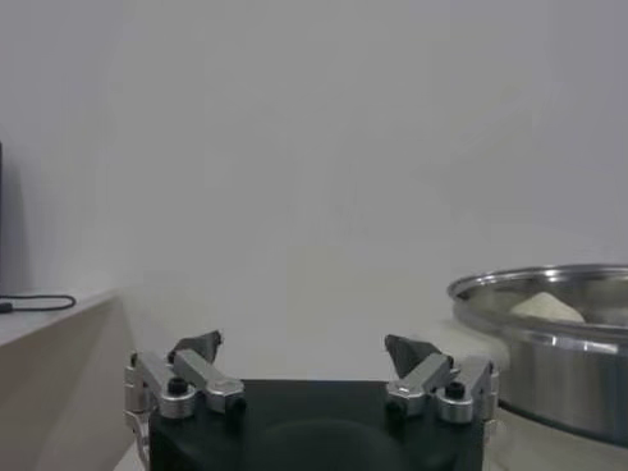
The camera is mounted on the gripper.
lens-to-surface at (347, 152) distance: 0.666 meters.
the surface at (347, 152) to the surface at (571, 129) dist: 0.341 meters.
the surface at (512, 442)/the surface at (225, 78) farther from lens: The surface at (225, 78).
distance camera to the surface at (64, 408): 0.705 meters.
